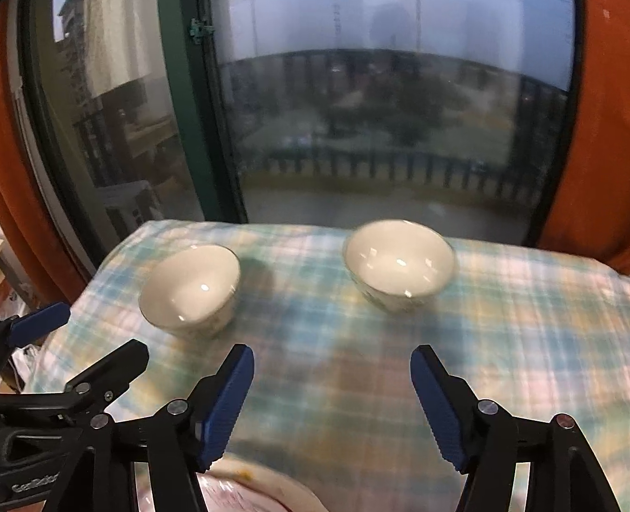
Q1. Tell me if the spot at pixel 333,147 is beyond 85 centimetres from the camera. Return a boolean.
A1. false

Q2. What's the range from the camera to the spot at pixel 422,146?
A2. Somewhere near 0.504 metres.

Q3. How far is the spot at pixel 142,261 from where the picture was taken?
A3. The spot at pixel 142,261 sits about 0.438 metres away.

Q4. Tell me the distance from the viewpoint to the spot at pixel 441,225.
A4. 0.605 metres.

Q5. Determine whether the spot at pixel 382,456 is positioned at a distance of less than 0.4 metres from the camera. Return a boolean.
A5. true

